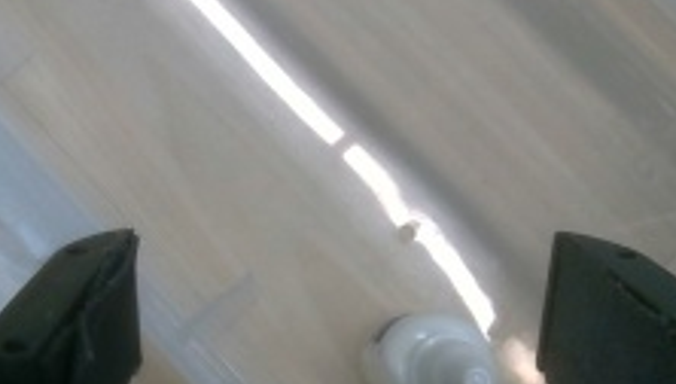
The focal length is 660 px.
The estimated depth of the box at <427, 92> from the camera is twenty-five centimetres.
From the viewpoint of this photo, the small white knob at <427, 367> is twenty-three centimetres away.
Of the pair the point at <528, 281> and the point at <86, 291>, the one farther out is the point at <528, 281>.
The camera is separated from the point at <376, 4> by twenty-five centimetres.
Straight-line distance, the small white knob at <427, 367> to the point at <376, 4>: thirteen centimetres.
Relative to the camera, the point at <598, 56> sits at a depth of twenty-six centimetres.
